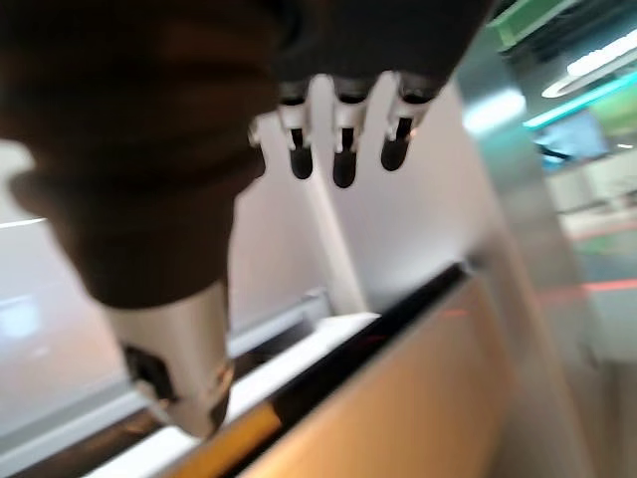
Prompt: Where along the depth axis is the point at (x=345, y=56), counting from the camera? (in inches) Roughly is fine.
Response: approximately 3 in

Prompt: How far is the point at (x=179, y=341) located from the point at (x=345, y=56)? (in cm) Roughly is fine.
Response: approximately 9 cm

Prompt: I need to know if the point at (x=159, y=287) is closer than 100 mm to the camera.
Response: yes

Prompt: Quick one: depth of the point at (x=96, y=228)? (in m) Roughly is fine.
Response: approximately 0.06 m

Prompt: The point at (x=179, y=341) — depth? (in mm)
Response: approximately 90 mm

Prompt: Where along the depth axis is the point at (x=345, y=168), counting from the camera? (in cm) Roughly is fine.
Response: approximately 19 cm

